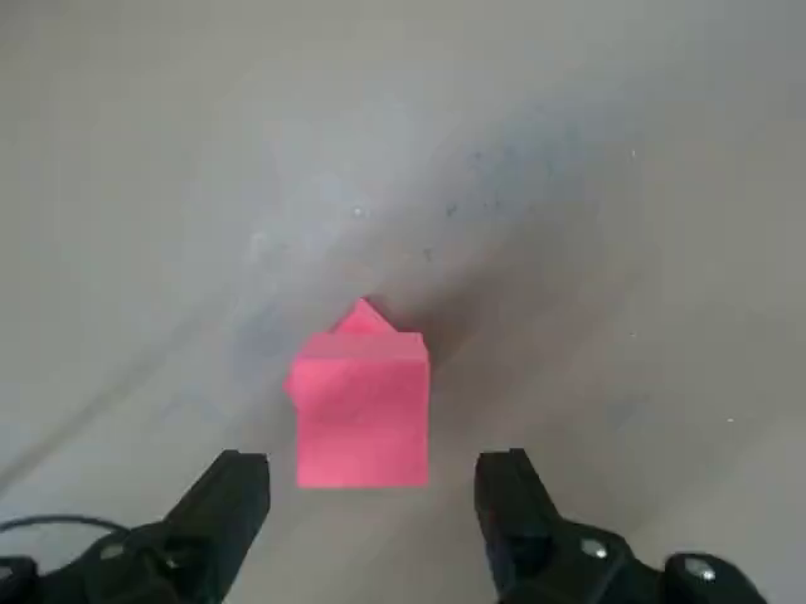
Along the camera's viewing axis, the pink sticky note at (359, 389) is 21.3 cm out.
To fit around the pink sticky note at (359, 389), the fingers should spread 6.0 cm.
